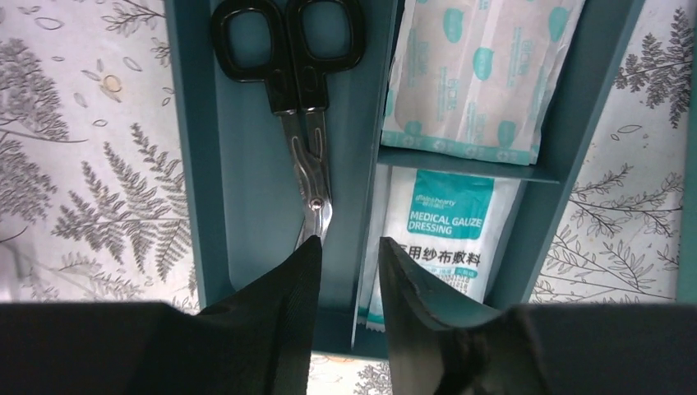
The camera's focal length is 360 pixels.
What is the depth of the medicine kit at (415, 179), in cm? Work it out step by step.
True size ≈ 15.6 cm
Endpoints: (186, 179), (574, 179)
Size in pixels = 574 − 186 = 388 px
Depth = focal length × true size / size in pixels = 360 × 15.6 / 388 = 14.5 cm
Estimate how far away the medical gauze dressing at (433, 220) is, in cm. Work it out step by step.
True size ≈ 5.6 cm
Endpoints: (387, 205), (498, 241)
Size in pixels = √((498 − 387)² + (241 − 205)²) = 117 px
Depth = focal length × true size / size in pixels = 360 × 5.6 / 117 = 17.2 cm
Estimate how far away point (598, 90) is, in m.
0.127
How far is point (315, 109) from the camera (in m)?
0.152
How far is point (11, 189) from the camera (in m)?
0.186
